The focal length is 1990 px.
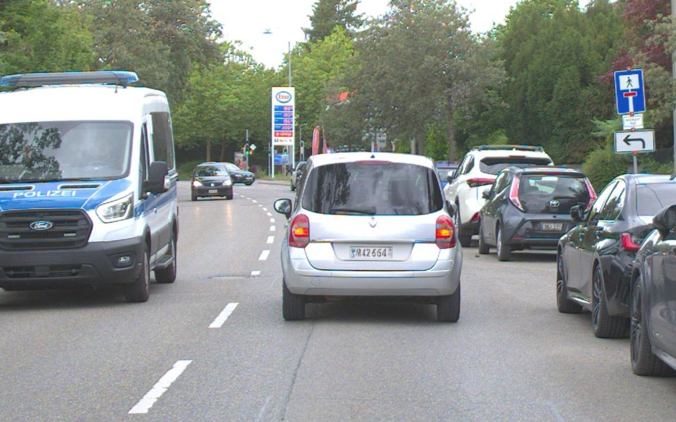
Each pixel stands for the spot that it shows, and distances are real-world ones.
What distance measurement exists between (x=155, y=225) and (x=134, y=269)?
0.59 metres

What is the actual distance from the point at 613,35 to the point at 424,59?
22.6ft

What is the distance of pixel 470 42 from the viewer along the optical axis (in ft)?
218

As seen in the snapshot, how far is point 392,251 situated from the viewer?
1749 cm

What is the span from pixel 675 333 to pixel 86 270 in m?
9.89

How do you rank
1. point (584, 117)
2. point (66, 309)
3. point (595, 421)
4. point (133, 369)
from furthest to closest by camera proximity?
point (584, 117)
point (66, 309)
point (133, 369)
point (595, 421)

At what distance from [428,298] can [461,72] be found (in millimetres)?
49520

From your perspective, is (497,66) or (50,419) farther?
(497,66)

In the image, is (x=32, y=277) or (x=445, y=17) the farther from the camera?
(x=445, y=17)

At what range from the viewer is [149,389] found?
1319 centimetres

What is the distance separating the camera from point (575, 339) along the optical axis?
17027 mm

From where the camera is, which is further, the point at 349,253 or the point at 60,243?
the point at 60,243

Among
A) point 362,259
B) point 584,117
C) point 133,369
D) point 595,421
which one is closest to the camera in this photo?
point 595,421

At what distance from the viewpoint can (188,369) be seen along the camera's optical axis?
47.5 ft

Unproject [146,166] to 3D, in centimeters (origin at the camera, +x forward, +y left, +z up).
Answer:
(2336, 225, 52)

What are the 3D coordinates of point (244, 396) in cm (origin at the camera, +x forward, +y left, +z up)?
(1264, 59, -117)

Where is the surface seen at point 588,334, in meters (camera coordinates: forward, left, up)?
(17.46, -2.21, -1.08)

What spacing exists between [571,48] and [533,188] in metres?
36.8

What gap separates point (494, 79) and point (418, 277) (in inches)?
1909

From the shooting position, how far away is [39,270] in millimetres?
21466

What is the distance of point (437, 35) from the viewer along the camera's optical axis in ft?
218

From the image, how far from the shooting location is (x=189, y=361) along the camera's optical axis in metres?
14.9

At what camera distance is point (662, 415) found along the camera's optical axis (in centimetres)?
1195
